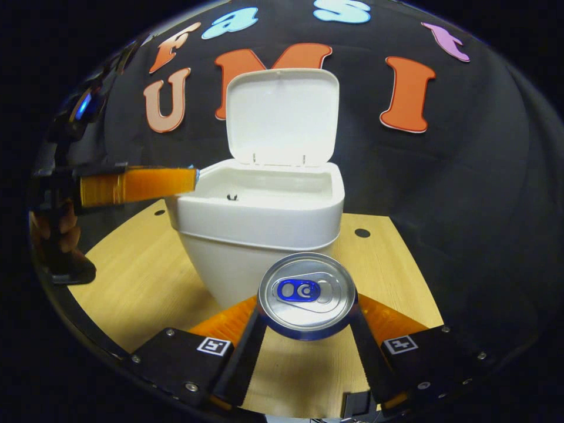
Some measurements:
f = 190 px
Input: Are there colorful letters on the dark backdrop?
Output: Yes, several colorful letters are on the dark backdrop.
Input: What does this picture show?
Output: A gripper holds a drink can in front of an open white bin on a wooden surface, while another orange-fingered gripper reaches in from the left and colorful letters decorate the black backdrop.
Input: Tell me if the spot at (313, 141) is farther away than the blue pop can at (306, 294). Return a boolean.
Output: true
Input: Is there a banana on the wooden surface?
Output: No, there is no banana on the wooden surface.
